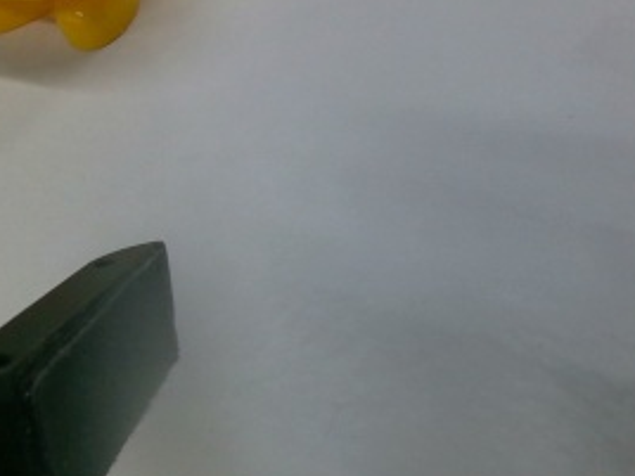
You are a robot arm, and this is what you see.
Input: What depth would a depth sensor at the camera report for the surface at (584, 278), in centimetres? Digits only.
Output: 13.0
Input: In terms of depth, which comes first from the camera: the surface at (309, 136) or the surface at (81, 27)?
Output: surface at (309, 136)
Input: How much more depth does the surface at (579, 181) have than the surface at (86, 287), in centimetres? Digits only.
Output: 6.6
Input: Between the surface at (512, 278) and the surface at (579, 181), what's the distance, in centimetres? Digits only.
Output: 3.9
